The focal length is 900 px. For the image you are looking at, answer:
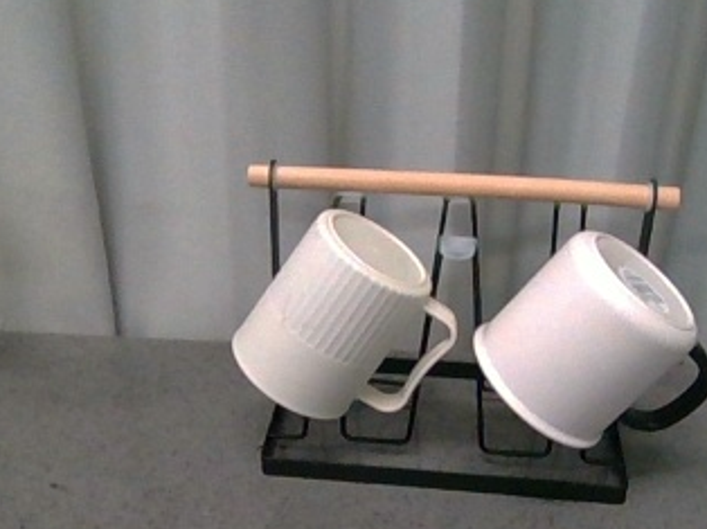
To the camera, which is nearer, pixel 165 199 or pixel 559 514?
pixel 559 514

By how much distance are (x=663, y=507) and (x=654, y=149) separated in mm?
251

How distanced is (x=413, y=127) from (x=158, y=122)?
0.585 feet

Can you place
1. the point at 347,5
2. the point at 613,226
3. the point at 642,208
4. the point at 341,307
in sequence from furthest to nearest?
the point at 347,5 > the point at 613,226 > the point at 642,208 > the point at 341,307

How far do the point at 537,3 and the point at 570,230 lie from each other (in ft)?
0.531

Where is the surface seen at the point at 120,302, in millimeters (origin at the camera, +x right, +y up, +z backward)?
(-185, -31, -712)

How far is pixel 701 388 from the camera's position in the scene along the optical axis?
1.655 feet

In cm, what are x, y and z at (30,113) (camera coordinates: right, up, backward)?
(-22.3, 10.3, -62.6)

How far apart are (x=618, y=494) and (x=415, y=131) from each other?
0.279m

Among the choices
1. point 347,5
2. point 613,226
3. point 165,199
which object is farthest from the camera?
point 165,199

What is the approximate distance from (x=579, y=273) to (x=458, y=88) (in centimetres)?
19.6

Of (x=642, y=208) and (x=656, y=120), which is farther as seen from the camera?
(x=656, y=120)

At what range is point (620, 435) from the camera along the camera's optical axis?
59.5 cm

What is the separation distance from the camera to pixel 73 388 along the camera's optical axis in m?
0.639

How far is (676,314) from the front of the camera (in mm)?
472

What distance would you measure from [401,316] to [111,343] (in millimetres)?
302

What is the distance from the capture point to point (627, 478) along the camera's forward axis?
0.532 meters

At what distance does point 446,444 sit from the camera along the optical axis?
57.6cm

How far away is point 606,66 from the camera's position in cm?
61.4

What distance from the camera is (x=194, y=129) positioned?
63.5 cm

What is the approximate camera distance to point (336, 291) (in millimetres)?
479

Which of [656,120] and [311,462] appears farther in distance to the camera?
[656,120]

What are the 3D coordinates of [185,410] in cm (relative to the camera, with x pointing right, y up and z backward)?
(-11.7, -10.2, -61.6)
